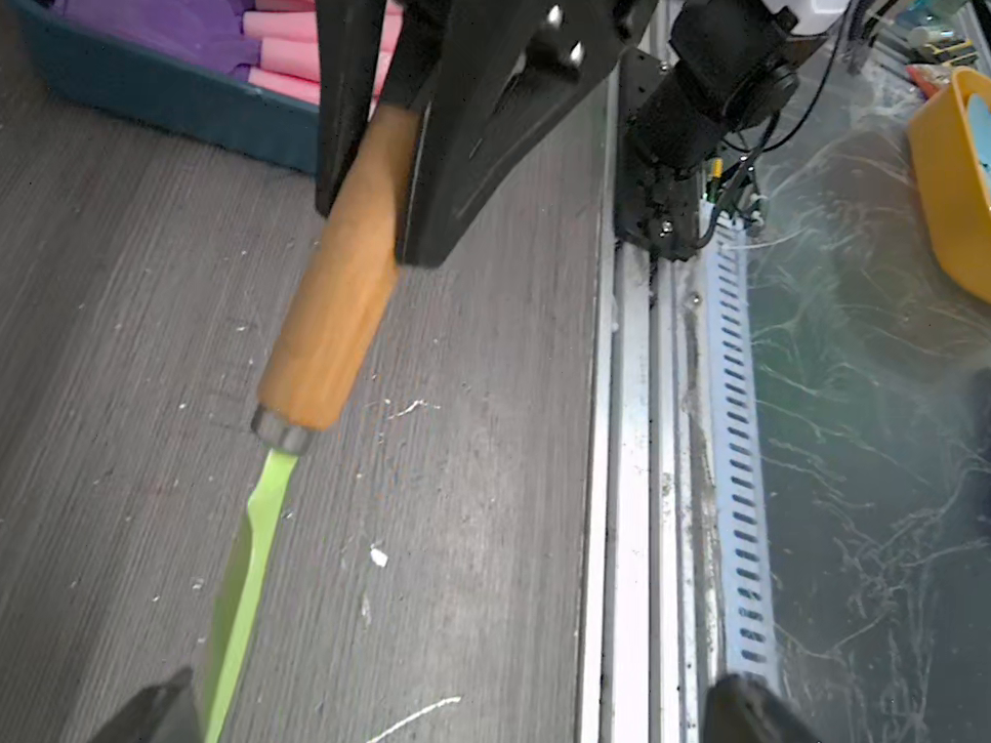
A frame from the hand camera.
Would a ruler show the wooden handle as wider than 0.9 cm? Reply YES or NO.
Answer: YES
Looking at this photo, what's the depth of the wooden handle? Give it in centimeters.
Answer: 16 cm from the camera.
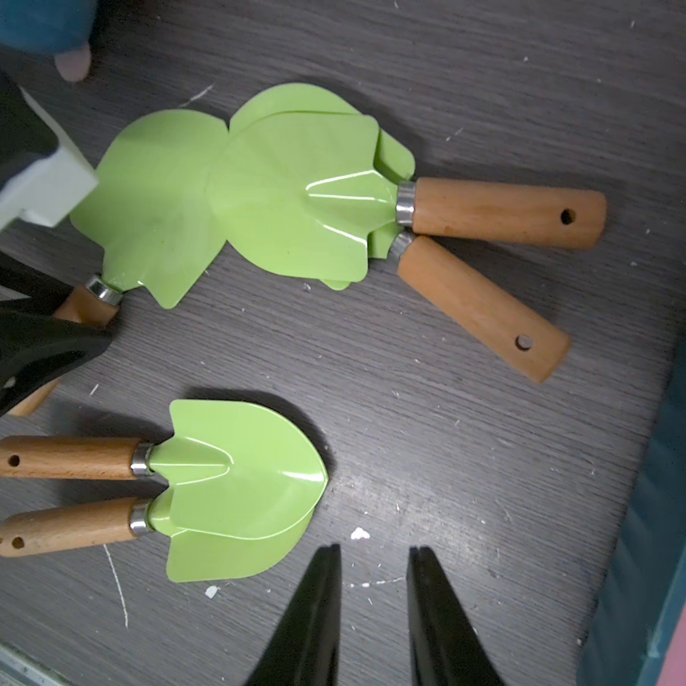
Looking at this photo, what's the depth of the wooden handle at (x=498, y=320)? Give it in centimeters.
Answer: 16 cm from the camera.
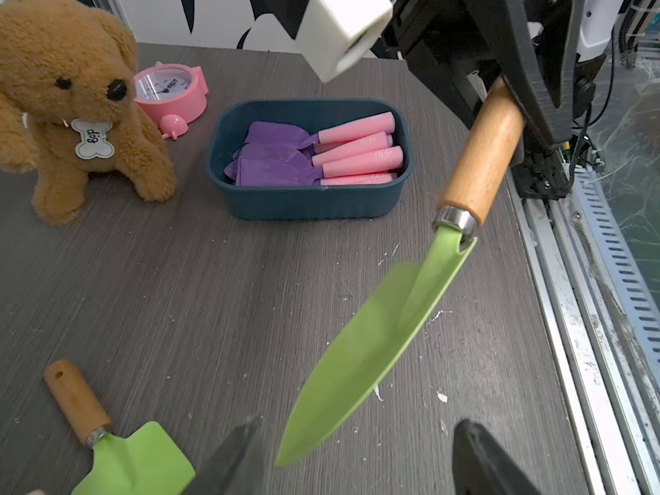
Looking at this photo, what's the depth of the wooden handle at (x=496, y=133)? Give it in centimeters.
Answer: 16 cm from the camera.
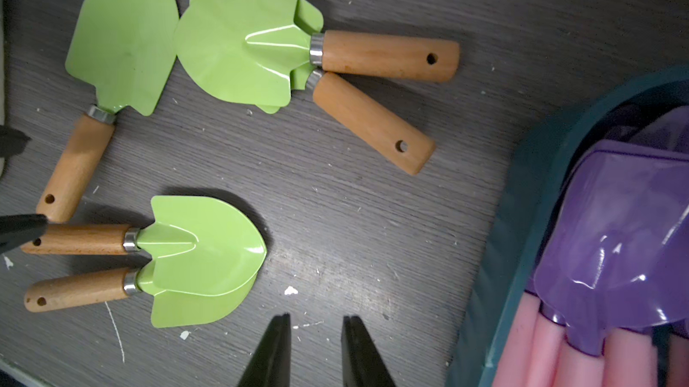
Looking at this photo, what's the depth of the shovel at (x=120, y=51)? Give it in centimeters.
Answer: 22 cm from the camera.
